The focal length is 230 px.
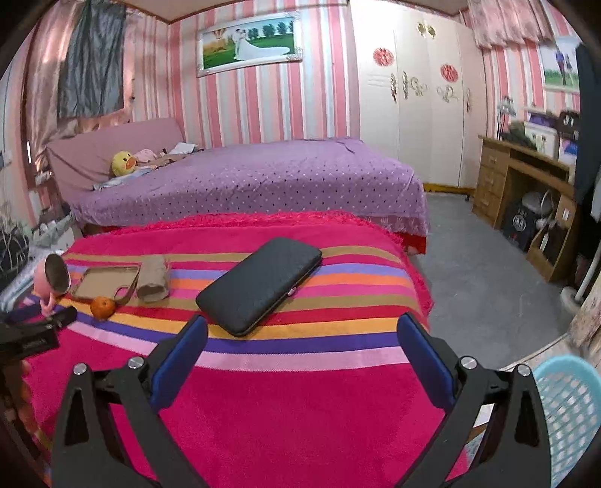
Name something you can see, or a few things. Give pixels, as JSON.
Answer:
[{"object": "blue basket", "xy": [570, 413]}]

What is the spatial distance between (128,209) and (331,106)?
240.1 cm

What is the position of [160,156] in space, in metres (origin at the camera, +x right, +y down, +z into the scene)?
(-1.490, -0.948, 1.983)

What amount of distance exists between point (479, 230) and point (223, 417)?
1.950 metres

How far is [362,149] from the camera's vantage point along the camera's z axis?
1356 millimetres

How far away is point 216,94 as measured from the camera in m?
2.299

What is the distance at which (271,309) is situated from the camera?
0.228 metres

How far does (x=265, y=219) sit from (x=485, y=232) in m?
1.796

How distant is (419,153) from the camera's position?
2.010m

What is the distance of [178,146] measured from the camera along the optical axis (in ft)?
7.839

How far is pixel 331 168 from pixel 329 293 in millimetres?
770

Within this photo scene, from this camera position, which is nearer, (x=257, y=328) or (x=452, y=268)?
(x=257, y=328)

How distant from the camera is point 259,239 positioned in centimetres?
33.8

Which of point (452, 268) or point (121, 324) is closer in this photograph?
point (121, 324)

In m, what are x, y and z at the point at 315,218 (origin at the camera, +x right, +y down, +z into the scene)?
(0.025, -0.048, 0.397)

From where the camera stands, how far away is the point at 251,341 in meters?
0.200

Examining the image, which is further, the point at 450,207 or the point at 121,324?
the point at 450,207

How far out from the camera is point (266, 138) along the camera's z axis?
2611mm
